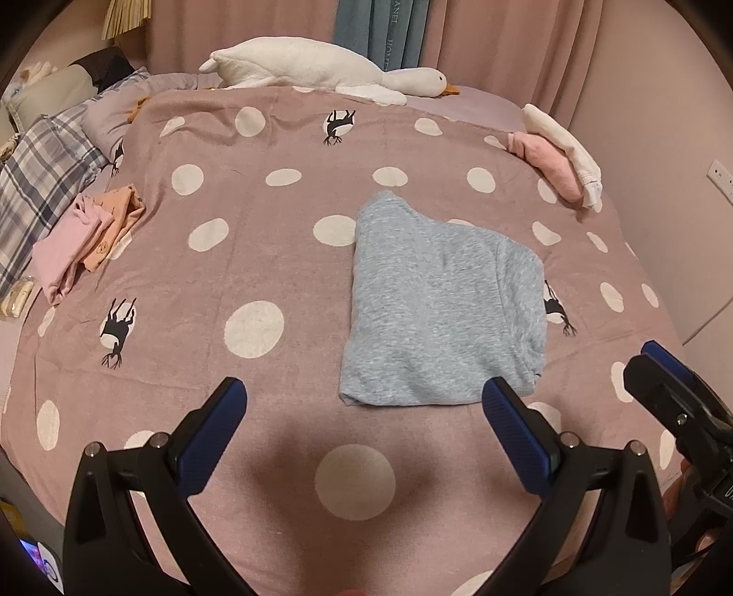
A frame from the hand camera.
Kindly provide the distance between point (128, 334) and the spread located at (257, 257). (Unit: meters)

Approx. 0.201 m

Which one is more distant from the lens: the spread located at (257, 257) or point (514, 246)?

The spread located at (257, 257)

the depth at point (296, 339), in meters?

Approx. 0.280 m

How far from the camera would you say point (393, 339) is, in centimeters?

Approx. 22.8 cm

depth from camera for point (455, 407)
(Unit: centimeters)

Approx. 25.3 cm

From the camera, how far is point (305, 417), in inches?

Approx. 9.2 in

